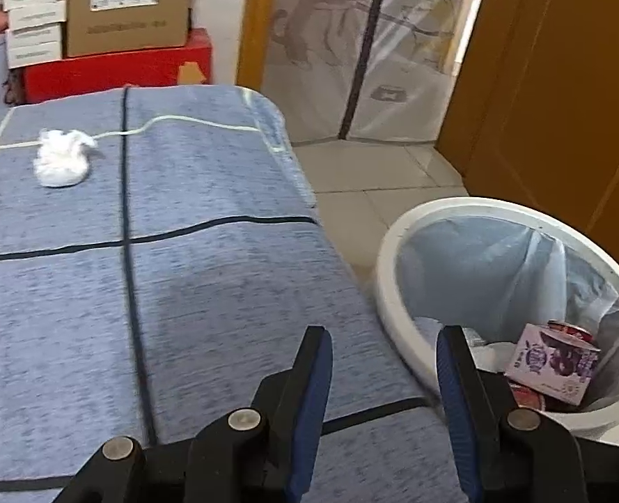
more distant of point (100,82) / the table located at (45,297) - point (100,82)
point (221,289) depth value - 10.3 inches
estimated depth of point (406,10) - 48.2 inches
point (377,20) or point (228,95) farther away - point (377,20)
depth order point (326,56) vs point (429,223) - farther - point (326,56)
dist the table located at (45,297) to point (100,82) - 24.9 inches
real distance point (326,56) to point (221,289) - 47.9 inches
